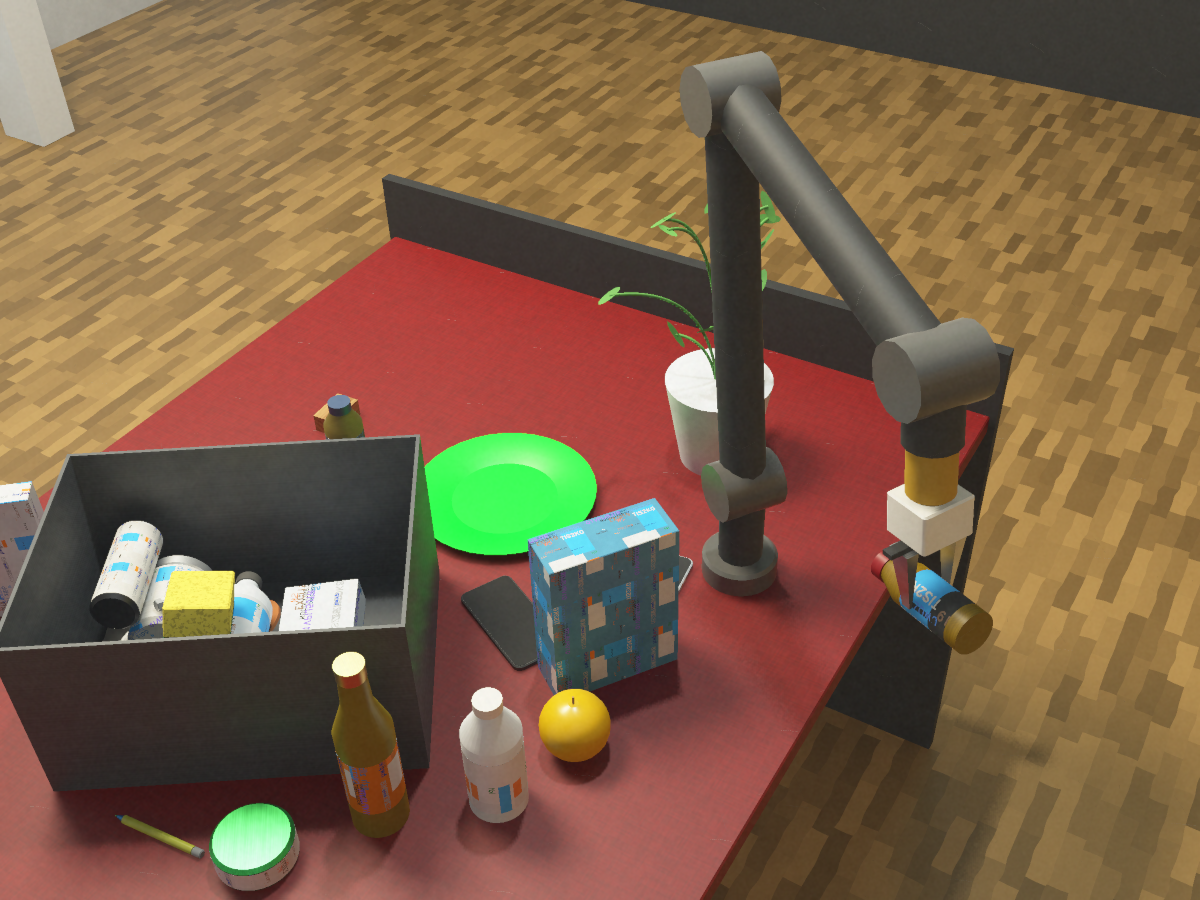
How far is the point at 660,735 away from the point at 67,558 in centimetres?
68.8

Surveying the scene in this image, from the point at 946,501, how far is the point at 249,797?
30.98 inches

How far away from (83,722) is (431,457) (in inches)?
24.63

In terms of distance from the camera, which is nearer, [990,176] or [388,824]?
[388,824]

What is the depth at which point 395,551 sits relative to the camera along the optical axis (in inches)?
64.23

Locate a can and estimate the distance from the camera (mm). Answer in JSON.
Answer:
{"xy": [254, 846], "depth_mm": 1320}

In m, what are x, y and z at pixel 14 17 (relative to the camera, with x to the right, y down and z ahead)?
(-1.766, -1.305, 4.020)

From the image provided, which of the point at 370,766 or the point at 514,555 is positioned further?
the point at 514,555

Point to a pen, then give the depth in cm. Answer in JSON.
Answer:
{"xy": [161, 836], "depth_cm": 136.3}

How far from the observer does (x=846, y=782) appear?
90.03 inches

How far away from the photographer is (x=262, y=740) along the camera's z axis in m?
1.387

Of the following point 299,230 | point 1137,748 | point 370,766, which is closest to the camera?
point 370,766

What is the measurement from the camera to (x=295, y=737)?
138.7 cm

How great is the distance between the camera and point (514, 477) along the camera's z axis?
1795mm

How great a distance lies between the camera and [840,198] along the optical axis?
3.910 ft

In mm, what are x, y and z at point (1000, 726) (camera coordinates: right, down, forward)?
(712, 492, 2371)

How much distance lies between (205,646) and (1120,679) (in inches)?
70.15

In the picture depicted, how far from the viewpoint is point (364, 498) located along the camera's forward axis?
157.5 cm

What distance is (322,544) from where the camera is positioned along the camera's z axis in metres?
1.617
